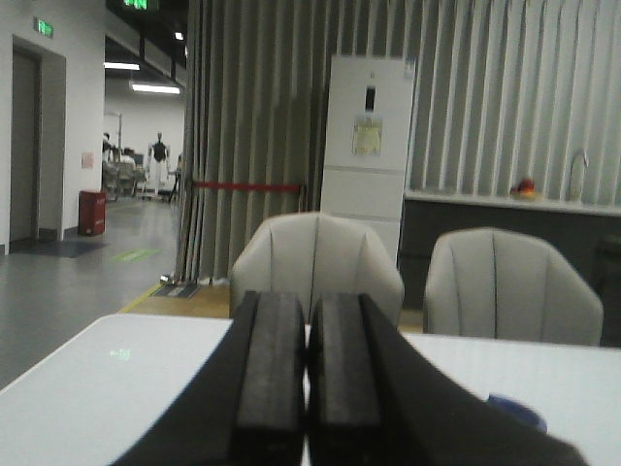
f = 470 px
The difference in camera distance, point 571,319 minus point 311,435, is 46.5 in.
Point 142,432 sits 20.4 in from the camera.
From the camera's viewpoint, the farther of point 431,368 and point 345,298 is point 345,298.
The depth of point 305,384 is 3.7 in.
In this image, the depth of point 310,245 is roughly 54.9 in.
